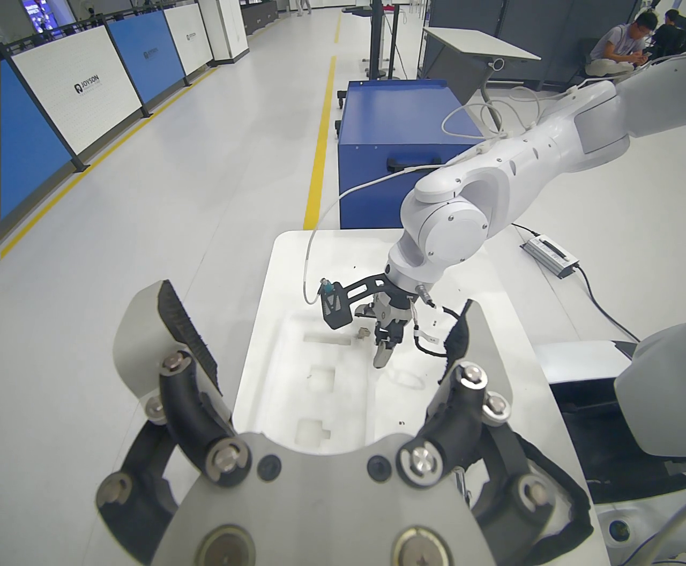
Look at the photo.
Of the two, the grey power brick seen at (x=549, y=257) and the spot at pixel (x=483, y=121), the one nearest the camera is the grey power brick seen at (x=549, y=257).
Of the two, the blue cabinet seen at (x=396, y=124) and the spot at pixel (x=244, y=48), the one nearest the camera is the blue cabinet seen at (x=396, y=124).
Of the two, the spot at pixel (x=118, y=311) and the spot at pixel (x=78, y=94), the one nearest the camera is the spot at pixel (x=118, y=311).
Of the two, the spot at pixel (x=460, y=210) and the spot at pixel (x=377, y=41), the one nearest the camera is the spot at pixel (x=460, y=210).
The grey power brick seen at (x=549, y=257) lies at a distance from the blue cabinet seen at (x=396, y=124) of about 1.24 metres.
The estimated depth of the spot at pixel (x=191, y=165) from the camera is 2.34 metres.
